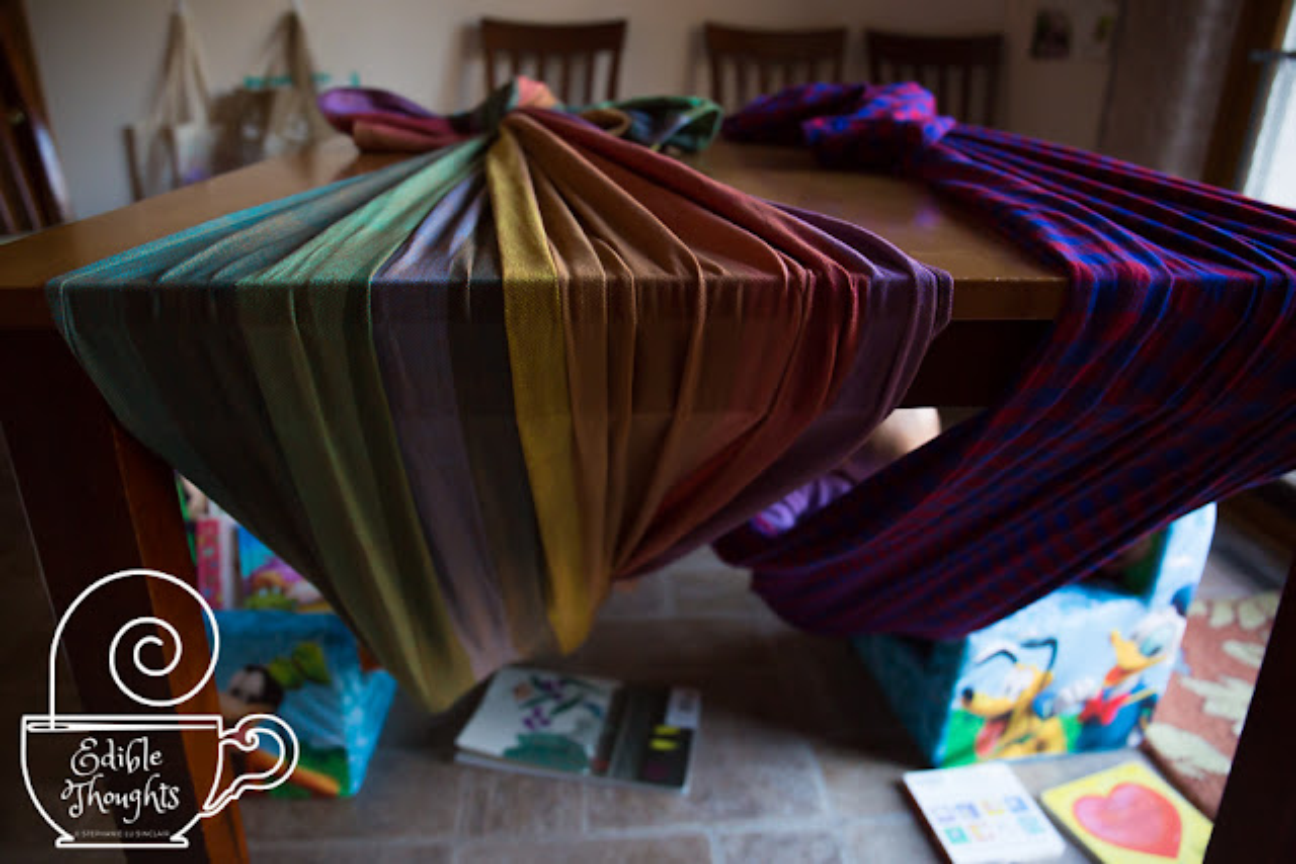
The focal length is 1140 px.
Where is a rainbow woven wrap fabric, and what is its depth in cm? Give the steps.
Location: (499, 367)
Edges: (110, 397), (942, 324)
Apparent size = √((942 − 110)² + (397 − 324)²) = 835 px
Actual size ≈ 62.5 cm
Depth = focal length × actual size / apparent size = 1140 × 62.5 / 835 = 85.3 cm
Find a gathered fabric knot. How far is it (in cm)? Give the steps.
Location: (515, 96)
Edges: (325, 116), (717, 120)
Apparent size = √((717 − 325)² + (120 − 116)²) = 392 px
Actual size ≈ 47.0 cm
Depth = focal length × actual size / apparent size = 1140 × 47.0 / 392 = 136.7 cm
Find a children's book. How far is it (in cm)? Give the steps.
Location: (584, 729)
Edges: (470, 719), (693, 737)
Apparent size = √((693 − 470)² + (737 − 719)²) = 224 px
Actual size ≈ 25.9 cm
Depth = focal length × actual size / apparent size = 1140 × 25.9 / 224 = 131.8 cm
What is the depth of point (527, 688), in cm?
137.8
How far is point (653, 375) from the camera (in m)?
0.832
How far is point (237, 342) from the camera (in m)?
0.804
